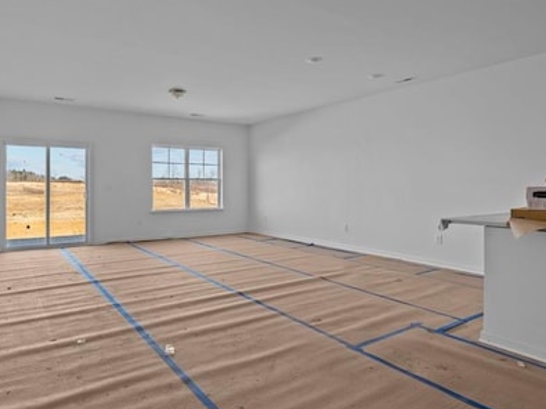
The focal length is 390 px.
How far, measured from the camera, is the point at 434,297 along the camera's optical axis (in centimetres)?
425

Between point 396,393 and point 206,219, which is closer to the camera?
point 396,393

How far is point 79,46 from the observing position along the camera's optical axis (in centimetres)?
389

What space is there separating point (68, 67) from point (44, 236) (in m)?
3.58

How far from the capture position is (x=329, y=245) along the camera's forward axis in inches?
291

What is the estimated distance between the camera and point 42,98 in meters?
6.21

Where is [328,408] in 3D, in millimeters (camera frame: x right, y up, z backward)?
(276, -1065, -2168)

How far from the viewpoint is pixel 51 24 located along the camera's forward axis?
10.9 ft

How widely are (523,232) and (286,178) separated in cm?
582

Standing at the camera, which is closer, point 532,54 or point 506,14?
point 506,14

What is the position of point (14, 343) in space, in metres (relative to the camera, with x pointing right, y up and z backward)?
(-1.91, -1.02, -2.75)

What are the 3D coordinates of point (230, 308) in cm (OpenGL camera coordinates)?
(-42, -96, -368)

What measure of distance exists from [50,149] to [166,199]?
99.2 inches

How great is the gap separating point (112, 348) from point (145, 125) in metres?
5.91

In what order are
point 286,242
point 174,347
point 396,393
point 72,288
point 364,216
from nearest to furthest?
1. point 396,393
2. point 174,347
3. point 72,288
4. point 364,216
5. point 286,242

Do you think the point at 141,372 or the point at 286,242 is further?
the point at 286,242

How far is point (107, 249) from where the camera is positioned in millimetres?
6702

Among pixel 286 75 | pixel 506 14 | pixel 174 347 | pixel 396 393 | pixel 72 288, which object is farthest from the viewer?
pixel 286 75

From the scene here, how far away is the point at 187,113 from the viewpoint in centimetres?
778

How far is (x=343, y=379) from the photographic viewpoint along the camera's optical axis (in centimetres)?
249

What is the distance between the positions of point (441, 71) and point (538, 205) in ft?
9.96

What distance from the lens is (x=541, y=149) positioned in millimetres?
4746

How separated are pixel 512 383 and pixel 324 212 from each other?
5.06 meters
